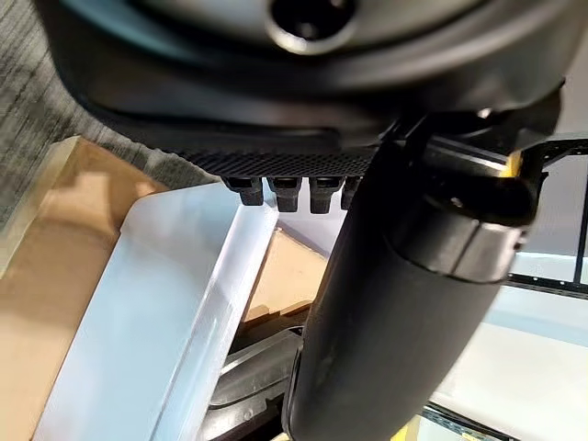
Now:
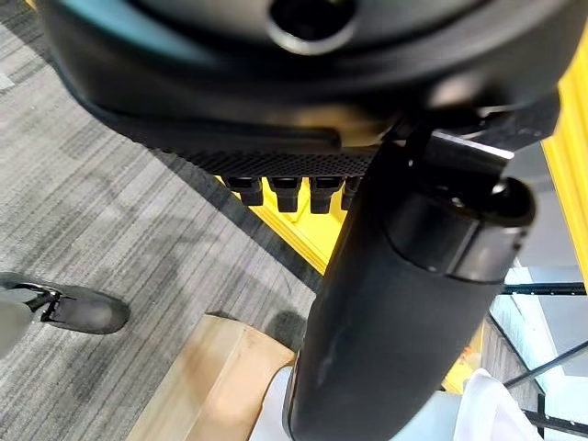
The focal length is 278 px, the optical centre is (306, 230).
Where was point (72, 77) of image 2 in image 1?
on the gripper
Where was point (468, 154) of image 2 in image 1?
on the gripper
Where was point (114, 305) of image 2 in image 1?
out of view
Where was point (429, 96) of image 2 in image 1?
on the gripper
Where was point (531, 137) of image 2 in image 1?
on the gripper
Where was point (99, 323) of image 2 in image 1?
out of view
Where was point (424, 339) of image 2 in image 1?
on the gripper
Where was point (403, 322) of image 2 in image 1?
on the gripper
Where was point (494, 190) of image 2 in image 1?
on the gripper
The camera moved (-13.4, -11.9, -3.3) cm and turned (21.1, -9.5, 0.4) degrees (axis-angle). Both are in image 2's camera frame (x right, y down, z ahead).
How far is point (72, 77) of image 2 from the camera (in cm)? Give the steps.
Match in image 1: it moves with the camera, so can't triangulate
Depth by eye: about 5.2 cm
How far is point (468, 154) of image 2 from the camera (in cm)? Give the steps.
Match in image 1: it moves with the camera, so can't triangulate
Depth by eye: about 5.3 cm
